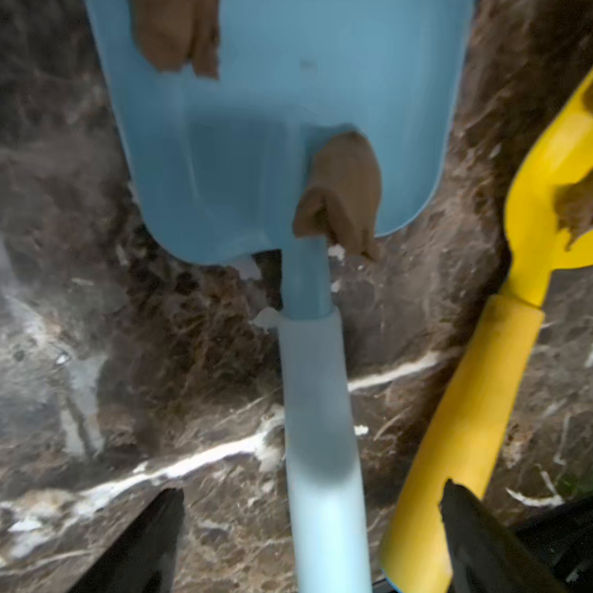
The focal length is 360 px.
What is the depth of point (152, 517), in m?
0.080
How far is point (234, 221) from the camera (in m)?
0.087
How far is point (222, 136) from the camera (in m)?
0.081
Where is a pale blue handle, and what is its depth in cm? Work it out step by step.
Pixel: (322, 455)
Edges: (286, 437), (353, 431)
Size in pixels = sqrt((353 - 286)^2 + (437 - 431)^2) = 67 px
Real size ≈ 1.9 cm
Distance from the camera = focal length * real size / size in pixels = 360 * 1.9 / 67 = 10.2 cm
